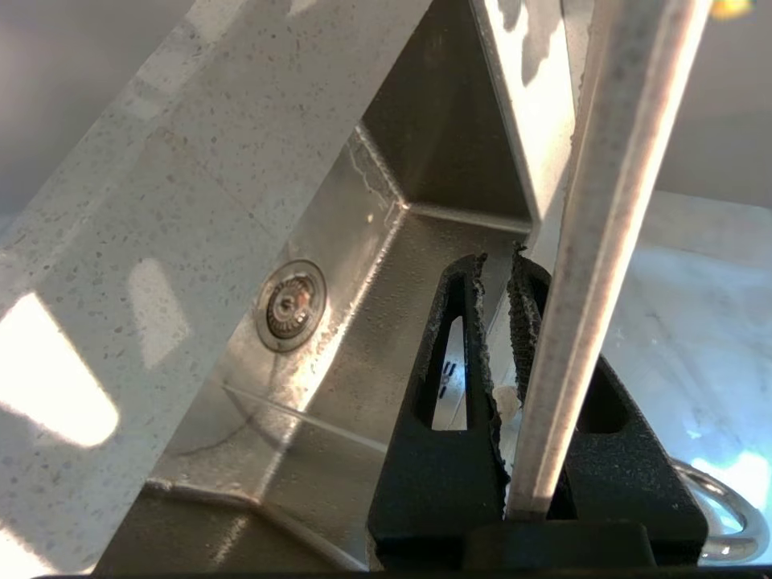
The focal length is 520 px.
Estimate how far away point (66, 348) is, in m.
0.205
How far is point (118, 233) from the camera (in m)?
0.212
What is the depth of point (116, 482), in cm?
23.7
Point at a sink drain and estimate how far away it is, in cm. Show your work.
Pixel: (292, 296)
Endpoints: (273, 349), (307, 261)
Size in the image = √((307 - 273)² + (349 - 261)²) = 94 px
Physical size ≈ 11.4 cm
Distance from the camera = focal length × physical size / size in the image = 520 × 11.4 / 94 = 63.1 cm
